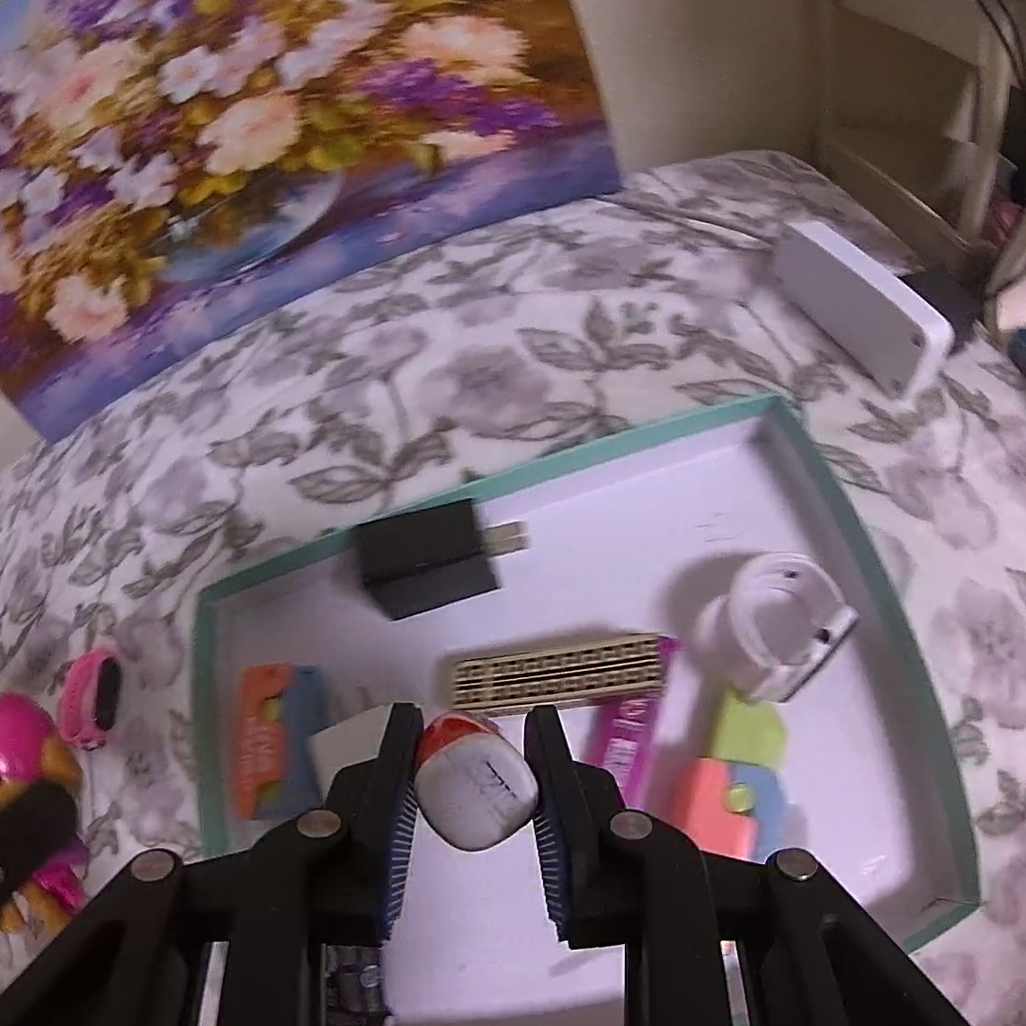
After releasing the black charger, which way in the camera image should the wrist move to get to the flower painting, left or right? left
Zoomed in at the top of this image and scrolling down, which of the pink packet near (624, 733) or the flower painting comes into view first? the flower painting
If you extend the line from the beige strip through the orange-blue card near (273, 751) beyond the orange-blue card near (273, 751), does it keep heading right or left horizontally? left
Is it untrue that the dark cylinder near (359, 994) is not left of the beige strip? yes
Would denying that the flower painting is to the left of the black charger be a mistake? yes
If an editor dragged the two together until they overlapped, respecting occlusion by depth, which of the toy dog or the flower painting would stay fully visible? the toy dog
